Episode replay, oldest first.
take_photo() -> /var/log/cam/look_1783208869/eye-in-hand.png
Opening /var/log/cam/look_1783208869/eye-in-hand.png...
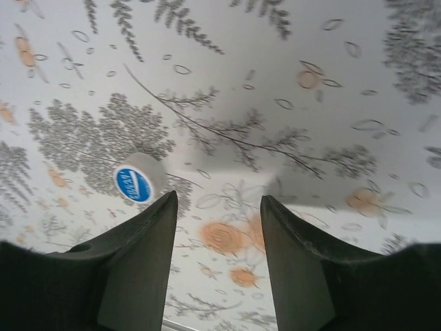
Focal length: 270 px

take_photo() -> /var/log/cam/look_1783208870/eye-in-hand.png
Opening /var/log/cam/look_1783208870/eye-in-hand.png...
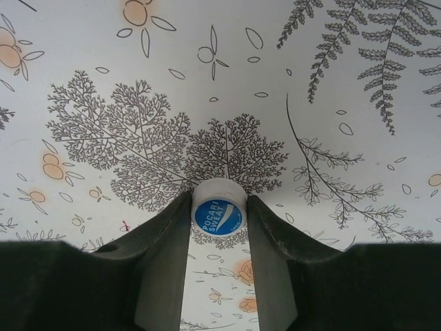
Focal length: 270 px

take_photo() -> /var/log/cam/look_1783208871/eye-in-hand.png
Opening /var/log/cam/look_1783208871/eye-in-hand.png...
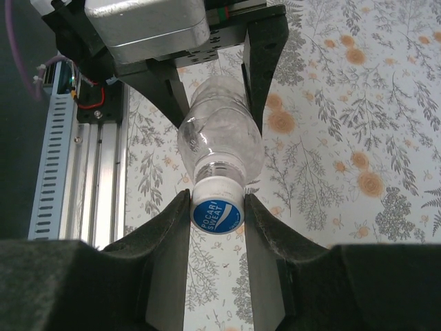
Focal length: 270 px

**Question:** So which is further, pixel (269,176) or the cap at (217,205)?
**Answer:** Pixel (269,176)

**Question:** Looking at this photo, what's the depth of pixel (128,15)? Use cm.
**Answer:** 9.4 cm

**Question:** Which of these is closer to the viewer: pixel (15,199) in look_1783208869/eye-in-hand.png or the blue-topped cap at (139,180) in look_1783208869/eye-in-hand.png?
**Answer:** The blue-topped cap at (139,180) in look_1783208869/eye-in-hand.png

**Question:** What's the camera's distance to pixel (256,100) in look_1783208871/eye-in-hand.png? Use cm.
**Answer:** 20.4 cm

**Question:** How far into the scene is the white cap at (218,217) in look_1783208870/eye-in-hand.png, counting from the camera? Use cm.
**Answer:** 13.9 cm

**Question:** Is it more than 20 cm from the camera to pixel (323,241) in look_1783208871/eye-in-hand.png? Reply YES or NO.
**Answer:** YES

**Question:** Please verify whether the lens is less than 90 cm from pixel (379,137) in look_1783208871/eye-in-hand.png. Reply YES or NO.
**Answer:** YES

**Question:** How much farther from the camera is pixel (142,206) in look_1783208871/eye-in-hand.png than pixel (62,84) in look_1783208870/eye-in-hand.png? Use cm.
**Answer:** 27.1 cm

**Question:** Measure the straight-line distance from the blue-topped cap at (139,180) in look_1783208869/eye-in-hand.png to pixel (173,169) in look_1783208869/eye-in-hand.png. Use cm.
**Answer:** 2.1 cm

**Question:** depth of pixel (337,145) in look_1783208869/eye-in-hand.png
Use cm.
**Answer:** 12.3 cm

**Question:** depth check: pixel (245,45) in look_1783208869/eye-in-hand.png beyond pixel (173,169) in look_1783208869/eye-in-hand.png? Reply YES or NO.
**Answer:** NO

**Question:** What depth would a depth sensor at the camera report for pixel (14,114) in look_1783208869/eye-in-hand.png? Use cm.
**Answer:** 19.4 cm

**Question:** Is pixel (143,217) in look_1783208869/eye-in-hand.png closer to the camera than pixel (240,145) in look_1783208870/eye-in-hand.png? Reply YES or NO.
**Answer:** YES

